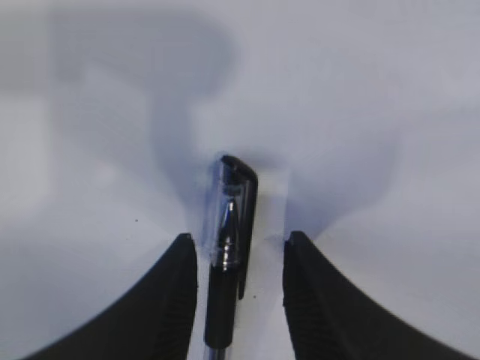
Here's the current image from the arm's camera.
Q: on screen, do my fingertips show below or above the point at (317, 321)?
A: above
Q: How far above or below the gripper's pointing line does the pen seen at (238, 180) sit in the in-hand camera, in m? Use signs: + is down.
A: -0.019
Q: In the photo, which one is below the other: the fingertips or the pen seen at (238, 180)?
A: the fingertips
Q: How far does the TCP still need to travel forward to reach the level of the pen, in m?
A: 0.008
